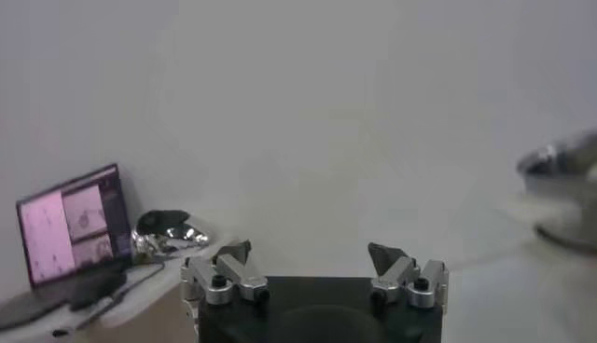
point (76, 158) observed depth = 89.6 centimeters
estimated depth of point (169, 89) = 79.6 centimeters
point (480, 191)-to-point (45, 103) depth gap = 27.3 centimeters
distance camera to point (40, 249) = 91.7 centimeters
